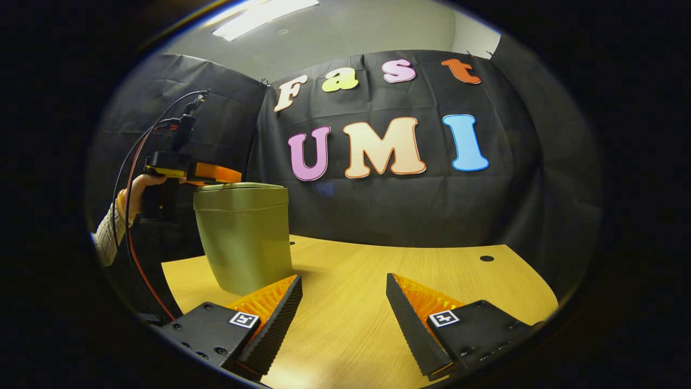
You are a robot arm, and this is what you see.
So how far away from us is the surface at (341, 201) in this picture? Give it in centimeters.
85.3 centimeters.

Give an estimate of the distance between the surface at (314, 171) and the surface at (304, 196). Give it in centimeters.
16.9 centimeters.

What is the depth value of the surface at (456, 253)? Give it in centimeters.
56.3 centimeters.

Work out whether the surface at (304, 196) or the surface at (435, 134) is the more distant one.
The surface at (304, 196).

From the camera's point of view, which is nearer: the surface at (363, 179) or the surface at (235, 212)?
The surface at (235, 212).

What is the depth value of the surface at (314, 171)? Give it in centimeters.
91.5 centimeters.

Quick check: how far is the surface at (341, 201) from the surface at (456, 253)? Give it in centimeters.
60.3 centimeters.

